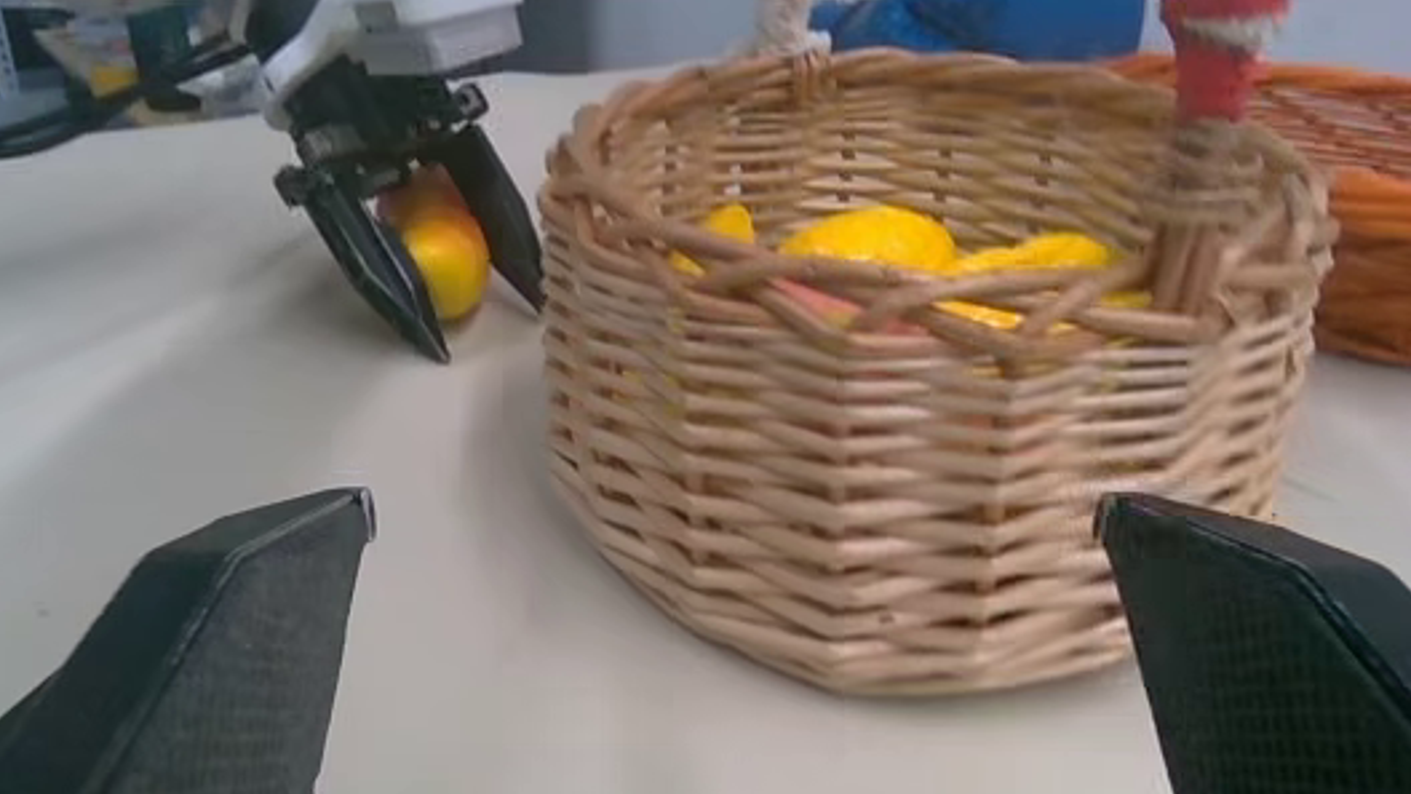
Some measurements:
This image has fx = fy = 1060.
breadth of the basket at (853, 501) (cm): 17.0
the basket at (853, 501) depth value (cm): 21.0
